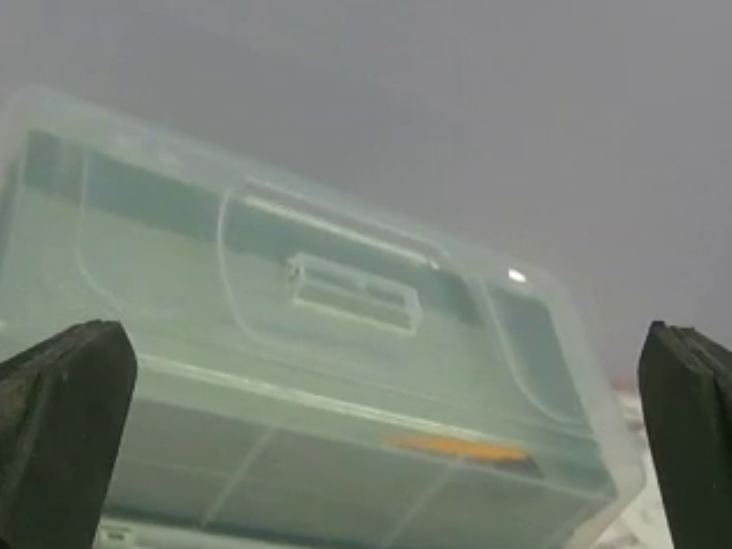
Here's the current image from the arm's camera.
Input: Give me the depth of the green box near (379, 361). (in centimetres) Return JSON.
Output: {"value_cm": 50.7}
Input: Give me the depth of point (63, 133). (in centimetres) Return JSON.
Output: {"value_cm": 50.5}
Input: Give me the depth of point (449, 159). (in centimetres) Return JSON.
Output: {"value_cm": 73.2}
Input: Give me the depth of point (91, 538). (in centimetres) Return JSON.
Output: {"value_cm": 14.0}
